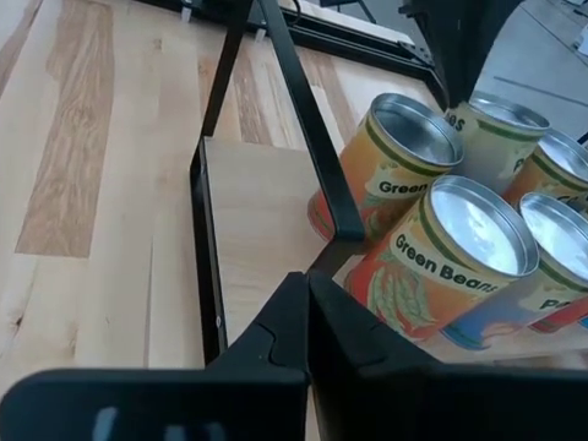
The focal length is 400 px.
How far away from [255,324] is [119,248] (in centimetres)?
24.0

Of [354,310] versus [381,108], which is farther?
[381,108]

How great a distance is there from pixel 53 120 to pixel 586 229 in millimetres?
409

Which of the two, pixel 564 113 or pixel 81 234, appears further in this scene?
pixel 564 113

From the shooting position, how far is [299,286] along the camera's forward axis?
0.093 meters

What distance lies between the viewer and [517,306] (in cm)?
25.5

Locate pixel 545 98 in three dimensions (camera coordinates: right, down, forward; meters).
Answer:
(2.231, -1.087, 3.719)

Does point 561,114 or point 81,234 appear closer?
point 81,234

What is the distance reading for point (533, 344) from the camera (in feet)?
1.094

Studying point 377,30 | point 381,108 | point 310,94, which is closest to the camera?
point 310,94

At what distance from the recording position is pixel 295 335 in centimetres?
6.9

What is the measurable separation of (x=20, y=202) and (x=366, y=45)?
1.907 feet

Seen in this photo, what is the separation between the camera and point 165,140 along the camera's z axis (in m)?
0.369

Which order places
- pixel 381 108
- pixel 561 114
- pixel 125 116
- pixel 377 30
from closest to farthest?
pixel 381 108 < pixel 125 116 < pixel 377 30 < pixel 561 114

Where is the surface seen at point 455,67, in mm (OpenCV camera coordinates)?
(109, -104, 279)

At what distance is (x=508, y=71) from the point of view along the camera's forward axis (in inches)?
151.42

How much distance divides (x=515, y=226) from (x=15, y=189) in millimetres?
332

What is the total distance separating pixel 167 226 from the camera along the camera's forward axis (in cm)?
30.9

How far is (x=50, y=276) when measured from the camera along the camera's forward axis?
247 mm

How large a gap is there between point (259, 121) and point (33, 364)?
1.060ft

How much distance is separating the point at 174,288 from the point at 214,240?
0.049 metres

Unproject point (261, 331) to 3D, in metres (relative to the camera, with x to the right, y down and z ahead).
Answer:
(-0.006, 0.020, 0.070)

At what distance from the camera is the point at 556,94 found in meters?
3.916
